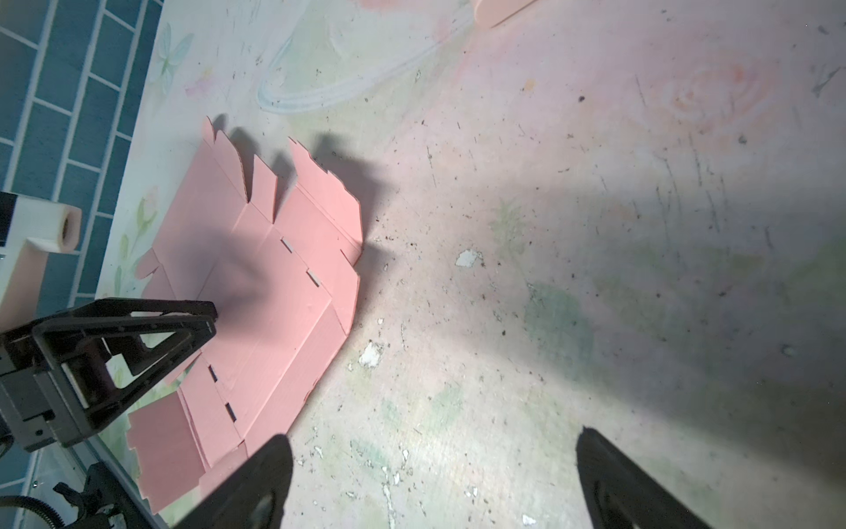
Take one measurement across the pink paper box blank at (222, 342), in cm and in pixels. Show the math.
Actual size ~ 31.0 cm
Endpoints: (149, 499), (310, 156)
Size in the image = sqrt((310 - 149)**2 + (499 - 156)**2) = 379 px
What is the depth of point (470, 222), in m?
0.191
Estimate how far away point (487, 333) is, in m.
0.178
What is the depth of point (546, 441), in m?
0.158
